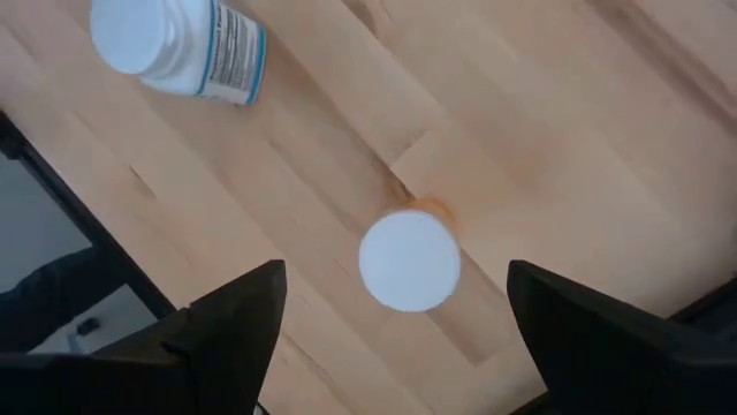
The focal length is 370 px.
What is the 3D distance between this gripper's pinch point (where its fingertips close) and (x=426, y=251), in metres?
0.053

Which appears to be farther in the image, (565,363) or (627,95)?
(627,95)

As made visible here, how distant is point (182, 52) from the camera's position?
0.165 meters

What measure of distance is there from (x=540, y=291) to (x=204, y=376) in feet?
0.244

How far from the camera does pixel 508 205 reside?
0.211 meters

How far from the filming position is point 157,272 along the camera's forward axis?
28.3 cm

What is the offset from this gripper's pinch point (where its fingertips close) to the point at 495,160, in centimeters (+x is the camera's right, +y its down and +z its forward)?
(6.2, -4.6, 9.9)

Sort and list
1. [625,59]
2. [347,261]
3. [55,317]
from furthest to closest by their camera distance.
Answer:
[55,317]
[347,261]
[625,59]

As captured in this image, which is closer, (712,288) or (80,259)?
(712,288)

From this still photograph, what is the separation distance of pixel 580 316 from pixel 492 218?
0.143 metres

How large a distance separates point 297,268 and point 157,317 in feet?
0.432

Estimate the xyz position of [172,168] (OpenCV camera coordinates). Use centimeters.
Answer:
(-13.6, -2.9, 26.3)

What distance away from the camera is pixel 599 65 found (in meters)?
0.188

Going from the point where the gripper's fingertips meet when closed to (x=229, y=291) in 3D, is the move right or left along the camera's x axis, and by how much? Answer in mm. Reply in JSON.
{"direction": "left", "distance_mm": 41}

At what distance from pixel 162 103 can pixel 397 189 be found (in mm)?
172

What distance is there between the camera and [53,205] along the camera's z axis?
0.971 ft

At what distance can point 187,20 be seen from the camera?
0.540ft

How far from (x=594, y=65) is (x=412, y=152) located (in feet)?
0.335

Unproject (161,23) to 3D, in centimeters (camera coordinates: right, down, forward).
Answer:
(-8.5, -7.7, 15.4)

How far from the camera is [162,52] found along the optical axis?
0.158 meters

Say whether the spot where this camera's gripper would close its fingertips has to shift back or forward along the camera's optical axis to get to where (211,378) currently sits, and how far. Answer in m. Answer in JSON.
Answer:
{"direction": "back", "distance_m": 0.043}

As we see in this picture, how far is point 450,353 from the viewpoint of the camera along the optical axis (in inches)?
9.27

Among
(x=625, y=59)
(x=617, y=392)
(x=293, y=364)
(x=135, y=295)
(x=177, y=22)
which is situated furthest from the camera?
(x=135, y=295)

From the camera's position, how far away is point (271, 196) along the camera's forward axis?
0.247 metres

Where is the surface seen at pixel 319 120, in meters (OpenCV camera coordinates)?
(-0.028, -0.055, 0.230)

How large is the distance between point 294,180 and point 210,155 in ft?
0.207

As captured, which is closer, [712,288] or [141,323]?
[712,288]
